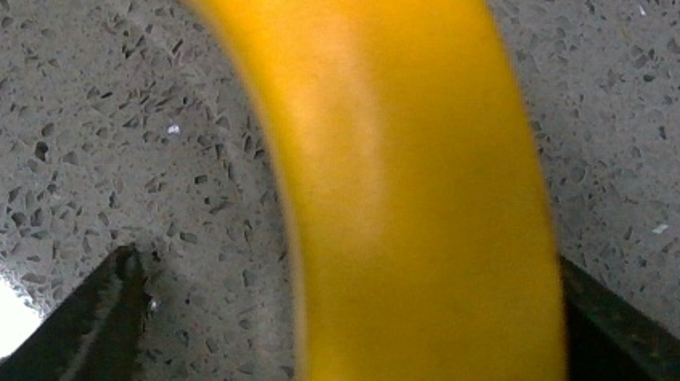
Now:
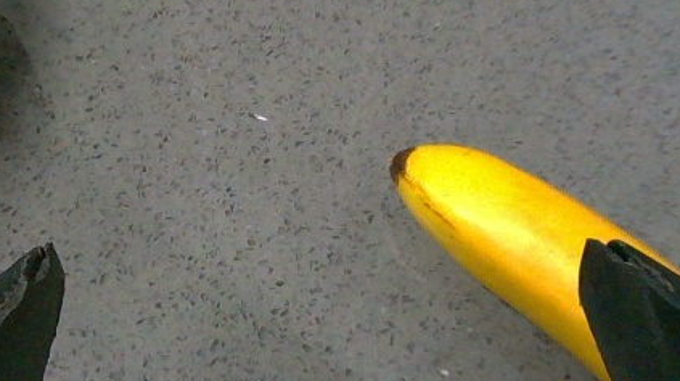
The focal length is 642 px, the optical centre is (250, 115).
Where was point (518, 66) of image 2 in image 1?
out of view
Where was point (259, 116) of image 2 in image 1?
out of view
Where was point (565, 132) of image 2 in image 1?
out of view
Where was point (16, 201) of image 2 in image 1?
out of view
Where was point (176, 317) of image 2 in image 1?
out of view
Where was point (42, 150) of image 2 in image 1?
out of view
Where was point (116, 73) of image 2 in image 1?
out of view
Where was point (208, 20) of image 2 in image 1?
out of view
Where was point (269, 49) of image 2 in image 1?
out of view
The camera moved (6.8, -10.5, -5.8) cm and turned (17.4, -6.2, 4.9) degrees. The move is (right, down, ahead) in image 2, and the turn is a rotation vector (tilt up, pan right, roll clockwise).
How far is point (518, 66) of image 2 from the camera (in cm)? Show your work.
In image 1: out of view, so can't triangulate
Depth ~ 25.6 cm
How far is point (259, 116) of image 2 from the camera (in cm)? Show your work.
In image 1: out of view, so can't triangulate
Depth ~ 24.8 cm
